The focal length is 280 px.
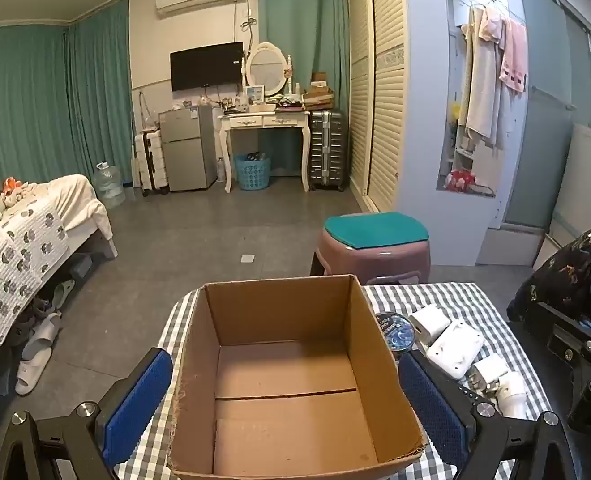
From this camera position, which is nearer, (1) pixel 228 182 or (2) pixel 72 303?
(2) pixel 72 303

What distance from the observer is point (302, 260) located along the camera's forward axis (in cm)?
148.7

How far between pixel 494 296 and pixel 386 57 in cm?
154.4

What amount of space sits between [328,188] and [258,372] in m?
2.346

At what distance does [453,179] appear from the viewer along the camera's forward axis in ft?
3.912

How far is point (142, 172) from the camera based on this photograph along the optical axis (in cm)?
242.5

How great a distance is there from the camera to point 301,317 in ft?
1.128

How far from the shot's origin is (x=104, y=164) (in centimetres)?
222.5

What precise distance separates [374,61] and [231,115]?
1223 millimetres

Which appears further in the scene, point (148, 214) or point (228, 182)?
point (228, 182)

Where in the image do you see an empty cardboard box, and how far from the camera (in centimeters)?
(291, 396), 28.8 centimeters

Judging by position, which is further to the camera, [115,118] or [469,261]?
[115,118]

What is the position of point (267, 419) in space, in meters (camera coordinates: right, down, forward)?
(-0.031, 0.200, 0.261)

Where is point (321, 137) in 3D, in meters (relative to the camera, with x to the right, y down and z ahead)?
(0.224, -0.873, 2.221)

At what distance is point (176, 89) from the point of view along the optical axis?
7.639 feet

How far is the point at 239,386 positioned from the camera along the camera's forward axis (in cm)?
29.9

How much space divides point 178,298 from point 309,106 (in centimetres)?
179.8

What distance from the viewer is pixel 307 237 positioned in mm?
1714
